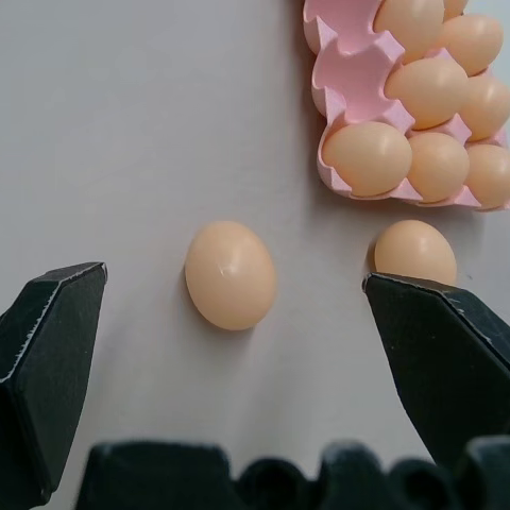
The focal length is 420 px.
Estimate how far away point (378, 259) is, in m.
0.223
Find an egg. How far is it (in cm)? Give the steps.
Position in the image: (411, 249)
Edge pixels: (377, 242), (454, 256)
Size in pixels = √((454 - 377)² + (256 - 242)²) = 78 px
True size ≈ 3.9 cm
Depth = focal length · true size / size in pixels = 420 · 3.9 / 78 = 21.0 cm
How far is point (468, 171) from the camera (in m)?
0.225
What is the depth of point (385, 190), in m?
0.213
